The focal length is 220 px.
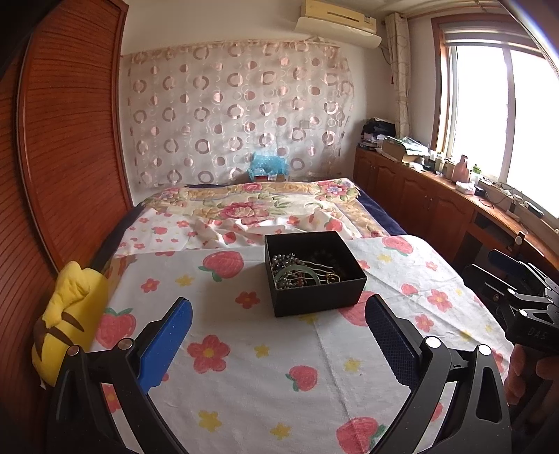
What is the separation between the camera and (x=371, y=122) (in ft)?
6.057

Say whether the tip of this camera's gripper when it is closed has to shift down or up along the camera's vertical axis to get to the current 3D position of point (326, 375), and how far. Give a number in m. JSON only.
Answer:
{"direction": "down", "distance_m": 0.126}

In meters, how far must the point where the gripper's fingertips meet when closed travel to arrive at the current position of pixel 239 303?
0.192

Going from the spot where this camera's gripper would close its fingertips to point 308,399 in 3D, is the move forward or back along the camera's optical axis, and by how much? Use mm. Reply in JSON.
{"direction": "forward", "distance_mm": 54}

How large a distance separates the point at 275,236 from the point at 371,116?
2.313m

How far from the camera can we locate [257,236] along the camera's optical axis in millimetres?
924

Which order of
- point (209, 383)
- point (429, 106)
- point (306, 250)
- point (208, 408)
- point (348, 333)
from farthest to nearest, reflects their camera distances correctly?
point (429, 106) > point (306, 250) > point (348, 333) > point (209, 383) > point (208, 408)

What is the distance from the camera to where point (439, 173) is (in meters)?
1.378

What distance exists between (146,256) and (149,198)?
3.400 ft

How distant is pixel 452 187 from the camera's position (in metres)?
1.095

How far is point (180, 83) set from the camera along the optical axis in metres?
1.444

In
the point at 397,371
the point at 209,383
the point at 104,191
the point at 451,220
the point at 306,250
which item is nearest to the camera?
the point at 397,371

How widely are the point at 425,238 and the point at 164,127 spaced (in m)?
2.449

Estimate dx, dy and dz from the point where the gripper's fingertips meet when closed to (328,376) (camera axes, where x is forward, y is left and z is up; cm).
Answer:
(7.8, -5.8, -12.7)

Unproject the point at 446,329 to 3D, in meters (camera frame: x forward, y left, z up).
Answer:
(0.242, -0.266, -0.146)

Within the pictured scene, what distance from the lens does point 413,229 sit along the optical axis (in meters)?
1.466

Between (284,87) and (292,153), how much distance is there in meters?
0.700

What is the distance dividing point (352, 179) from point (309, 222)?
5.226 ft

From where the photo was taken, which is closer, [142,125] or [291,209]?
[291,209]

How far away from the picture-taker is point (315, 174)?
2.198 meters

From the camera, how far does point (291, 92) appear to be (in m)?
1.710

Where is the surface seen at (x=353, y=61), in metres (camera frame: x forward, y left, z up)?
(1.582, -0.775, 1.835)

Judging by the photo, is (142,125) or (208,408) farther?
(142,125)

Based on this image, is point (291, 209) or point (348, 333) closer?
point (348, 333)

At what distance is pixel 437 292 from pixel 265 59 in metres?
2.153

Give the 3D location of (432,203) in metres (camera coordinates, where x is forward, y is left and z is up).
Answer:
(1.246, -1.100, 0.246)

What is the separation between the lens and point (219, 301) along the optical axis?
0.999ft
